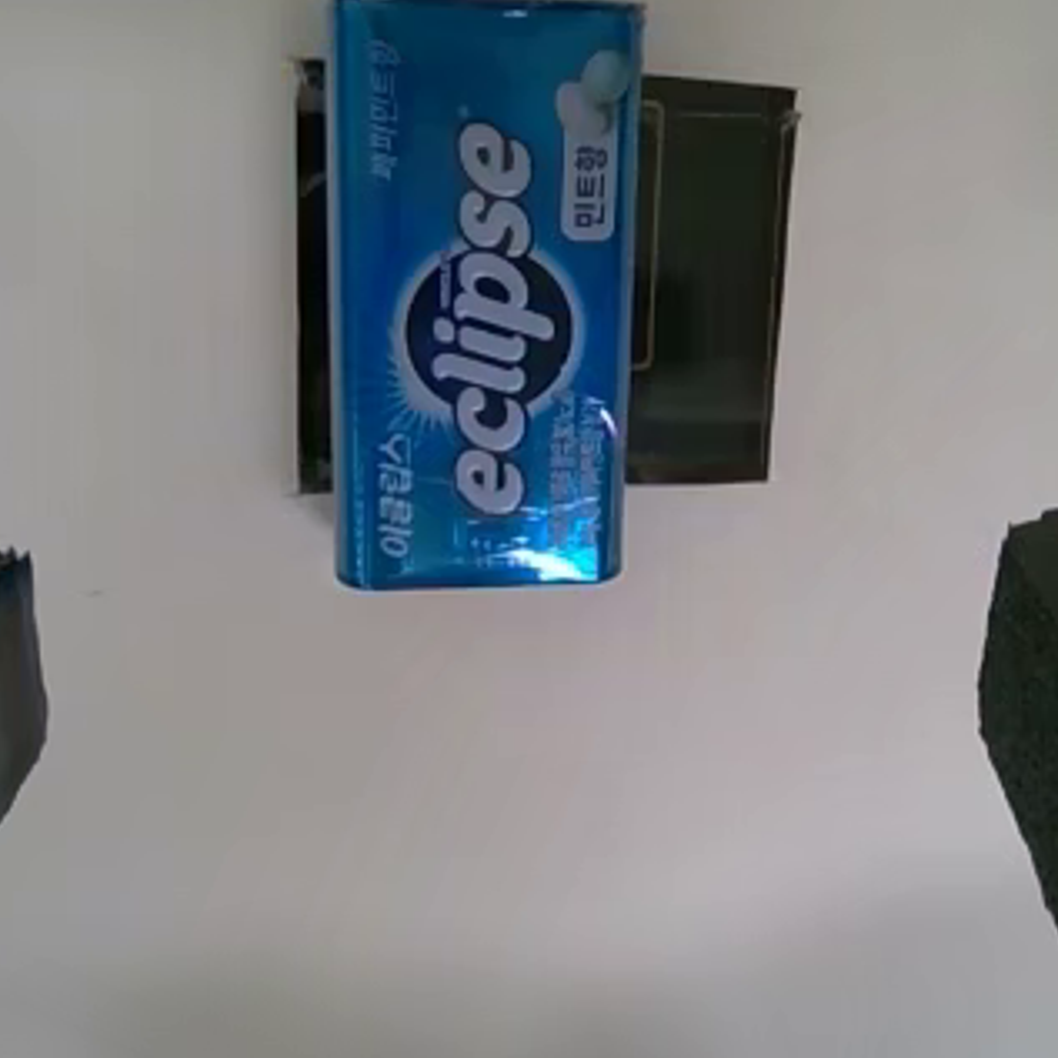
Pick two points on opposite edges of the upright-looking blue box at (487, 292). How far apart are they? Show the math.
Physical size ≈ 3.8 cm
Endpoints: (332, 287), (629, 297)
Size in pixels = √((629 - 332)² + (297 - 287)²) = 297 px
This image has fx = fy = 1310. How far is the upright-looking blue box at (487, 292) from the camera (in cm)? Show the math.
Depth = focal length · physical size / size in pixels = 1310 · 3.8 / 297 = 16.8 cm
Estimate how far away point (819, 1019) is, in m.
0.232
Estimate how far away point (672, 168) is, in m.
0.187
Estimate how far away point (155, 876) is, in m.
0.198
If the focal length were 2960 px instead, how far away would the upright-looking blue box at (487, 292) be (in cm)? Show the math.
Depth = focal length · physical size / size in pixels = 2960 · 3.8 / 297 = 37.9 cm
